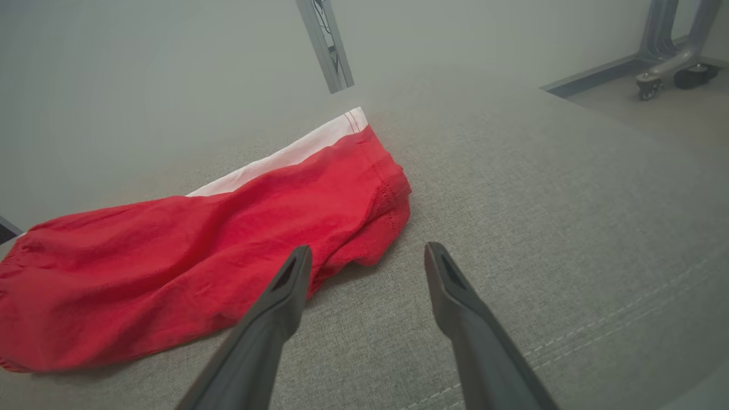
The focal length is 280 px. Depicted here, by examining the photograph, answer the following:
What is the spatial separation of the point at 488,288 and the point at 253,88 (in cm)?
72.7

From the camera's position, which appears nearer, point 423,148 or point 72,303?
point 72,303

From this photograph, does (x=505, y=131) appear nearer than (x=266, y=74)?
Yes

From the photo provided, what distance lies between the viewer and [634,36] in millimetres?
800

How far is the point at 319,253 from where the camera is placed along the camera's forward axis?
160mm

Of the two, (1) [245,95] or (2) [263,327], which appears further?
(1) [245,95]

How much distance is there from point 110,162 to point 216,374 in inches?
35.75

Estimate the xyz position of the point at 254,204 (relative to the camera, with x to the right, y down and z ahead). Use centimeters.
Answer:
(-8.5, -1.9, 21.6)

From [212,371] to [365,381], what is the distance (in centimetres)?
10.3

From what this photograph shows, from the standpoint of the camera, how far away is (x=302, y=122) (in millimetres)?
365

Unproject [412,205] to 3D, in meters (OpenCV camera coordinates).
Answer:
(0.035, -0.017, 0.204)

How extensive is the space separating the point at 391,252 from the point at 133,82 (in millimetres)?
762

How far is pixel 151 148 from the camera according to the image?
70.2 centimetres

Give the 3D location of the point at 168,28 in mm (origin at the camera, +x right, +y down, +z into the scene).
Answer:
(-408, -418, 567)

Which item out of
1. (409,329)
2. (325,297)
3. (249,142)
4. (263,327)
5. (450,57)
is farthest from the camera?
(450,57)

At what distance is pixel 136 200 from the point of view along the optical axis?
326 millimetres

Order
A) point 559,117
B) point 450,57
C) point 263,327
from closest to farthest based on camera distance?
point 263,327, point 559,117, point 450,57

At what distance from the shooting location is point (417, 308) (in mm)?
157

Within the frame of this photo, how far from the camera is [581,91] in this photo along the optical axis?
34.62 inches

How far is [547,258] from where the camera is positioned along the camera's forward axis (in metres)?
0.155

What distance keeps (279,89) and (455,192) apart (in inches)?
25.44

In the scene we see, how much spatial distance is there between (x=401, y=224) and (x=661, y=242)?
0.468 ft

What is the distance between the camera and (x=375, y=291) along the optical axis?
169mm
